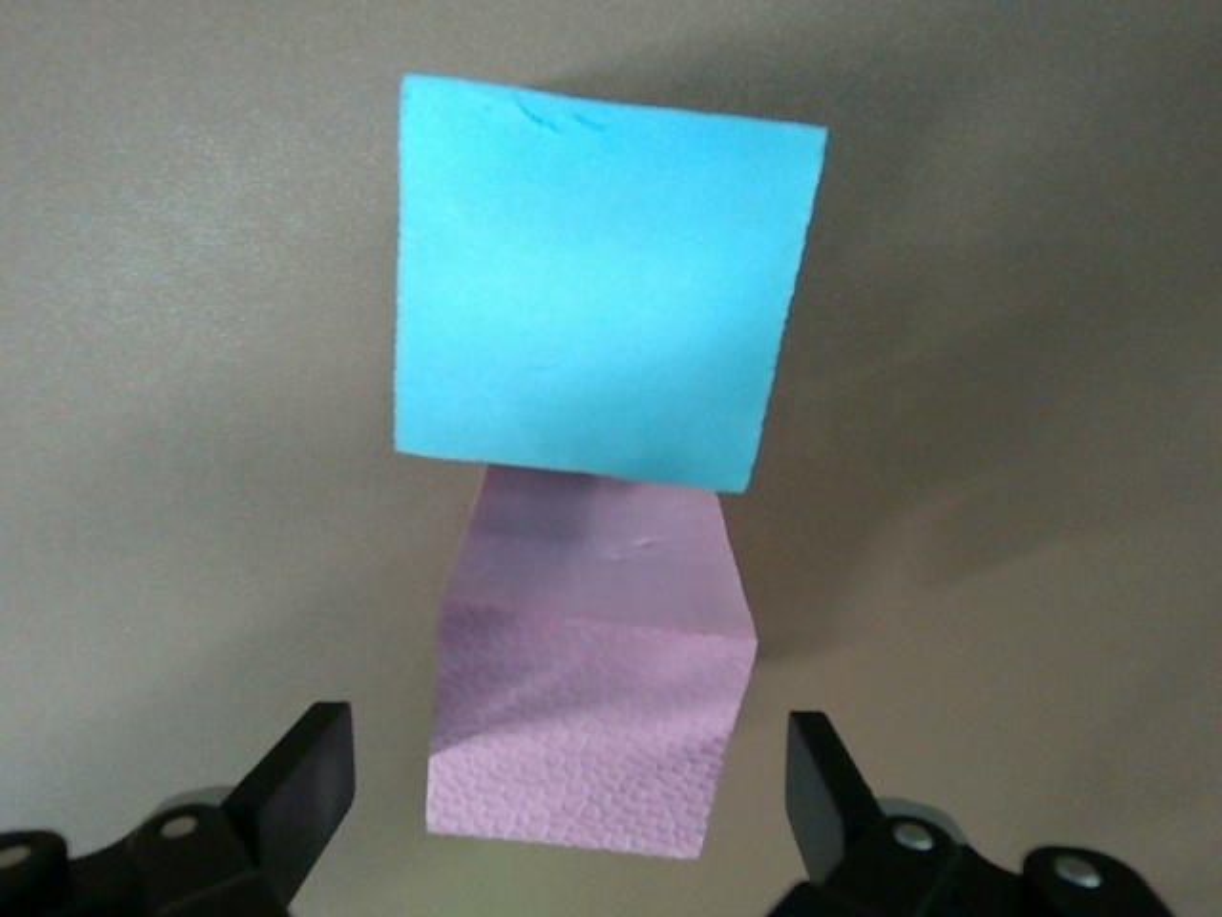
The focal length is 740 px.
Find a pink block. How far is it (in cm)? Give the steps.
Location: (590, 690)
Edges: (438, 647), (747, 680)
Size in the image = √((747 − 438)² + (680 − 647)²) = 311 px
Physical size ≈ 5.8 cm
Depth = focal length × physical size ÷ size in the image = 740 × 5.8 ÷ 311 = 13.8 cm
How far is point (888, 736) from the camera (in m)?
0.225
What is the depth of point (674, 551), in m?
0.160
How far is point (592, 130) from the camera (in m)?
0.105
